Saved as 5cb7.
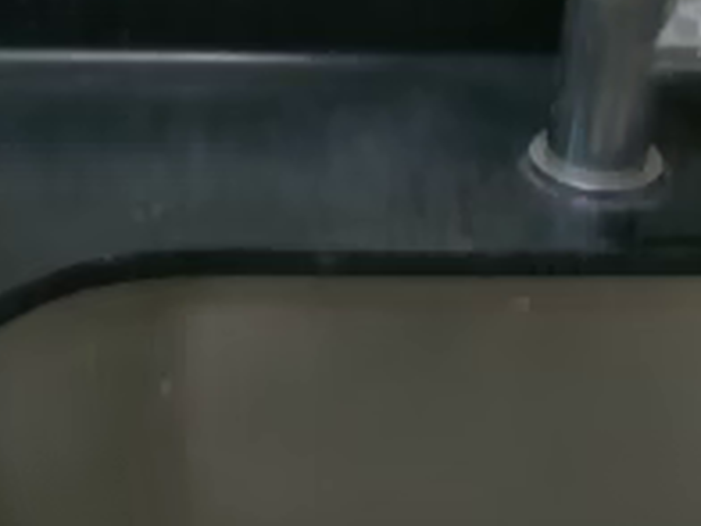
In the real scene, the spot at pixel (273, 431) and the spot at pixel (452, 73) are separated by 6.9in, point to point.
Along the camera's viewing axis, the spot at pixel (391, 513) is 17.9in out.
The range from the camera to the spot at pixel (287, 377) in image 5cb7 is 16.5in.
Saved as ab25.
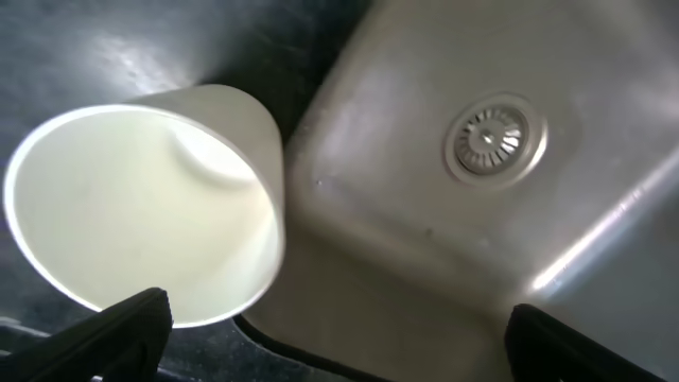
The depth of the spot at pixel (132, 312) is 3.2in.
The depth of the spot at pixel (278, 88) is 7.0in.
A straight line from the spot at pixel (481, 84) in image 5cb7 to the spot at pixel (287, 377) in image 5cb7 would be 6.3in long.
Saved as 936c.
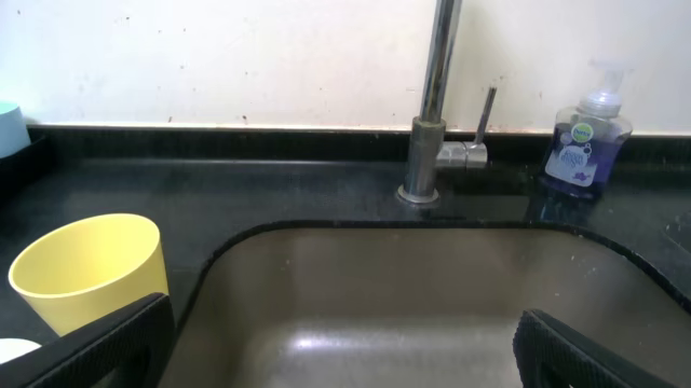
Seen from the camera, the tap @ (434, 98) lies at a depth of 14.8in.
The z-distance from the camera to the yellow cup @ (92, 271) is 9.4in.
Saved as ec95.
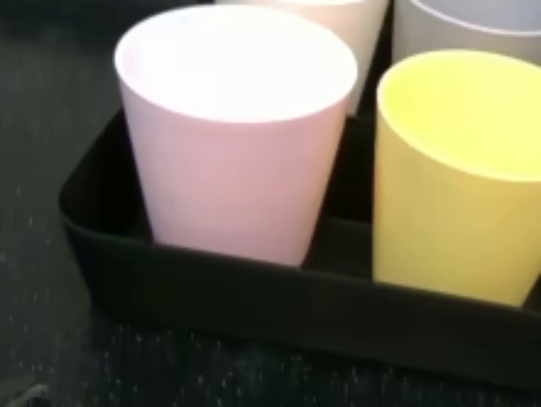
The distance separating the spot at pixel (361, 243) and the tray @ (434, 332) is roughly 2.8in.
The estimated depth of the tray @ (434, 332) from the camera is 10.2in.
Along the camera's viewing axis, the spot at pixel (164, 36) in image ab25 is 6.4in out.
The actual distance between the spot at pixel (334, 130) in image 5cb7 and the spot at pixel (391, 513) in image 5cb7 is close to 5.9in.
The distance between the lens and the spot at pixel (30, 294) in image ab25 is 8.9in.
